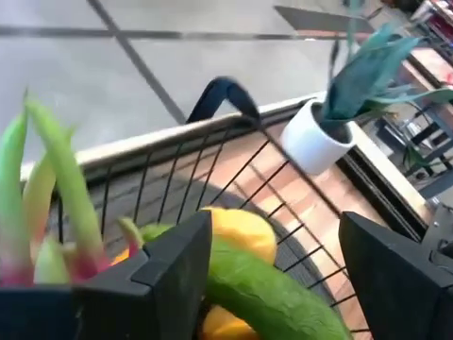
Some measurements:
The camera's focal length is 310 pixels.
**Where does the cucumber at pixel [282, 310] sit laterally compared with the fingertips (inches)?**
0.4 inches right

**Forward gap along the approach axis between gripper tips and the cucumber at pixel [282, 310]?
A. 12.8 inches
B. 4.4 inches
C. 7.5 inches
D. 2.6 inches**
D

